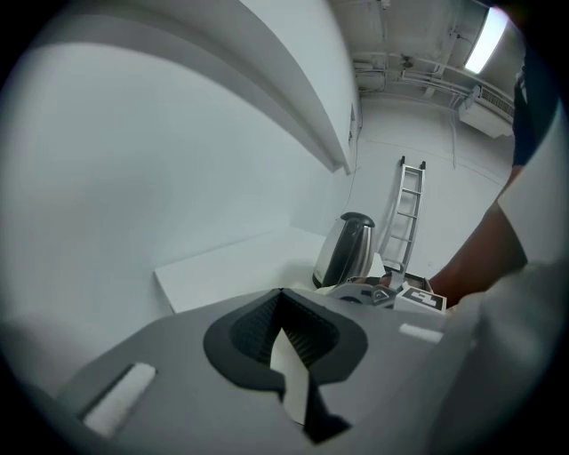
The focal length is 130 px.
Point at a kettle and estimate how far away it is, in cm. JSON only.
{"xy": [346, 249], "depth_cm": 27.6}
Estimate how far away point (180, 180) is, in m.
0.297
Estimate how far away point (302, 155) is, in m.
0.799
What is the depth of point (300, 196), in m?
0.940
